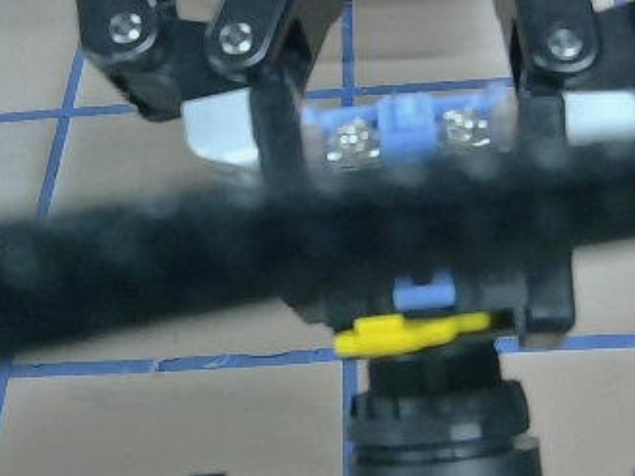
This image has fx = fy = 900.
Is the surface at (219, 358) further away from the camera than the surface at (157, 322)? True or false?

true

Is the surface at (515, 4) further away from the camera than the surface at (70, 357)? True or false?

false

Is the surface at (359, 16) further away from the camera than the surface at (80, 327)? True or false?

true

